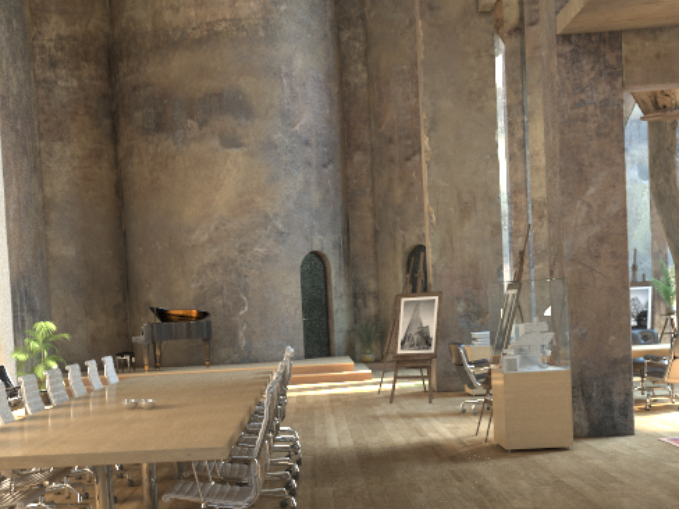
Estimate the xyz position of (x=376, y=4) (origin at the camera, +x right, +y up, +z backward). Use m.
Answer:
(0.73, 5.27, -27.17)

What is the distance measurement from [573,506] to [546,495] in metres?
0.52

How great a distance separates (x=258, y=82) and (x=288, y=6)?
1.75 m

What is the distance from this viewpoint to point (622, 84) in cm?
1223

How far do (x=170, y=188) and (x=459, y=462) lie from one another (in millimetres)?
16171

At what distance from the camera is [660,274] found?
2298 cm

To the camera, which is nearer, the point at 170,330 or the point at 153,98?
the point at 170,330

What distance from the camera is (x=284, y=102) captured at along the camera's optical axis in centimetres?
2597

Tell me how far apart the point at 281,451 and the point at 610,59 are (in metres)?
4.87

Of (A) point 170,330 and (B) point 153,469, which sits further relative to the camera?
(A) point 170,330

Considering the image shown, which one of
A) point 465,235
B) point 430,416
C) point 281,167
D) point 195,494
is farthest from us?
point 281,167

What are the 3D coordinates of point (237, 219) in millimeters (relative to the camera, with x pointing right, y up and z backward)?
(-2125, 727, -25526)

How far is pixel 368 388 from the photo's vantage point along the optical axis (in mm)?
20683

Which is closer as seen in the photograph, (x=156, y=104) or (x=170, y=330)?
(x=170, y=330)

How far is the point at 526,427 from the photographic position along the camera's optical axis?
11.1m

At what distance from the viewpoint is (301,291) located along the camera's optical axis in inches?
1028

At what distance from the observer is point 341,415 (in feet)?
52.0

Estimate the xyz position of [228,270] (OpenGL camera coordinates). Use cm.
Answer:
(-230, -33, -2547)

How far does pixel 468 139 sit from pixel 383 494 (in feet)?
35.7

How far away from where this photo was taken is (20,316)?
74.8 feet

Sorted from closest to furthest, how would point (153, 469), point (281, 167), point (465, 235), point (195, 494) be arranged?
point (195, 494) → point (153, 469) → point (465, 235) → point (281, 167)

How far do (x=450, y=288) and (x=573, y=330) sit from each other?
6.98 meters

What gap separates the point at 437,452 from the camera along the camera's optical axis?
449 inches
